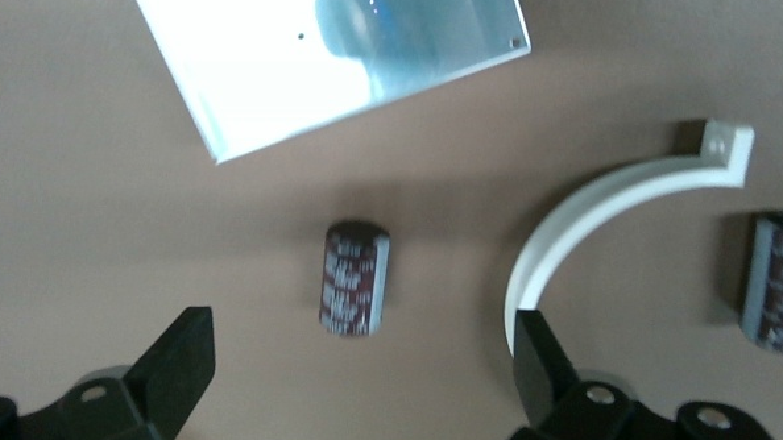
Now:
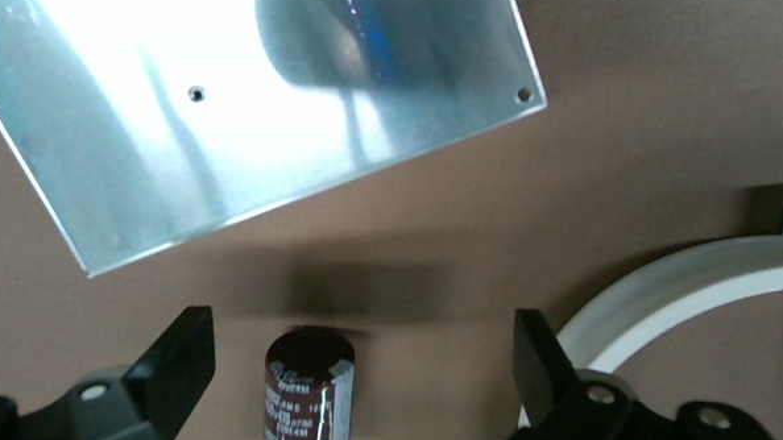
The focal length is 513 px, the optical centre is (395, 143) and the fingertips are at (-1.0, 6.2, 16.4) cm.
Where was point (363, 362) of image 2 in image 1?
[394, 248]
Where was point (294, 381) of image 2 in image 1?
[349, 245]
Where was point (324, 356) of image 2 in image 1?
[369, 232]
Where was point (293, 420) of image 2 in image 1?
[346, 277]
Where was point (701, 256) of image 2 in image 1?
[640, 170]
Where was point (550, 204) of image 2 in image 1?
[534, 130]
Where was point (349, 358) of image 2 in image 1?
[386, 238]
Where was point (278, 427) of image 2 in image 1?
[336, 282]
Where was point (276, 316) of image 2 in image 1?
[331, 210]
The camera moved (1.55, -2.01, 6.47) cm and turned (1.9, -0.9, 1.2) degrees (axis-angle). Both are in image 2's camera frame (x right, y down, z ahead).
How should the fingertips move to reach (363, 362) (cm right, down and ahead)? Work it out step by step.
In image 1: (394, 248)
Lens distortion: small
Corrected for the turn = (394, 248) rotated by (-1.9, 0.9, -1.2) degrees = (404, 266)
Parallax in y = 266 - 362 = -96 px
Pixels from centre = 266 - 143 = 123 px
Depth = (focal length * move down - pixels from centre * move ahead) / parallax = (513 * (-2.01) - 123 * 6.47) / (-96) = (-1031.13 - 795.81) / (-96) = -1826.94 / (-96) = 19.0 cm
Right of the camera = (x - centre x) * depth / focal length = (363 - 395) * 19.0 / 513 = -1.2 cm
Down from the camera = (y - centre y) * depth / focal length = (362 - 143) * 19.0 / 513 = 8.1 cm
Offset = (right, down, depth) - fingertips = (-1.2, 8.1, 19.0) - (-1.0, 6.2, 16.4) = (-0.2, 1.9, 2.6) cm
Is that point where the fingertips would close? no
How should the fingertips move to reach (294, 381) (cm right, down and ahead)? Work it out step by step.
In image 1: (349, 245)
Lens distortion: small
Corrected for the turn = (349, 245) rotated by (-1.9, 0.9, -1.2) degrees = (359, 264)
Parallax in y = 264 - 381 = -117 px
Pixels from centre = 264 - 143 = 121 px
Depth = (focal length * move down - pixels from centre * move ahead) / parallax = (513 * (-2.01) - 121 * 6.47) / (-117) = (-1031.13 - 782.87) / (-117) = -1814 / (-117) = 15.5 cm
Right of the camera = (x - centre x) * depth / focal length = (294 - 395) * 15.5 / 513 = -3.1 cm
Down from the camera = (y - centre y) * depth / focal length = (381 - 143) * 15.5 / 513 = 7.2 cm
Offset = (right, down, depth) - fingertips = (-3.1, 7.2, 15.5) - (-1.0, 6.2, 16.4) = (-2.1, 1.0, -0.9) cm
Is that point where the fingertips would close? maybe
